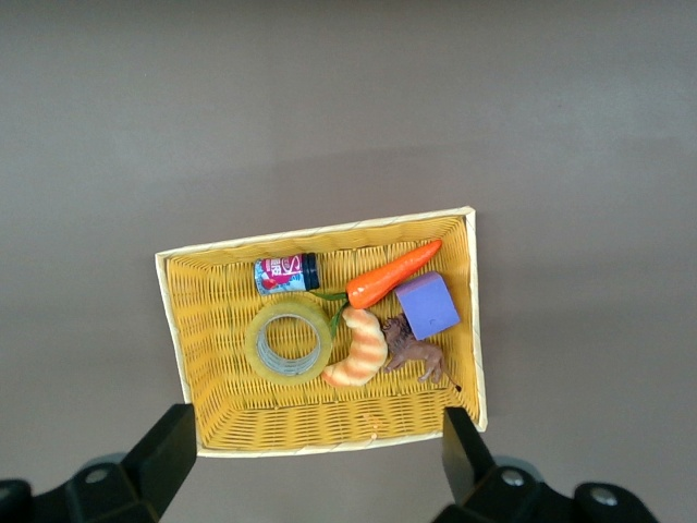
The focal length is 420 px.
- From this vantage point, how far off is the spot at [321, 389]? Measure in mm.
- I'd estimate 603 mm.
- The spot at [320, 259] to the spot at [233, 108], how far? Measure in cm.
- Estimated: 22.7 cm.
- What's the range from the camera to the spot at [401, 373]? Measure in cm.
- 59.3 cm, roughly.
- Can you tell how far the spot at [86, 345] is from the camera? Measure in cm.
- 59.3 cm.
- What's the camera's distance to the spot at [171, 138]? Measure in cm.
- Roughly 55.0 cm.
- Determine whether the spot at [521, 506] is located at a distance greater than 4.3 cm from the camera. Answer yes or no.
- yes
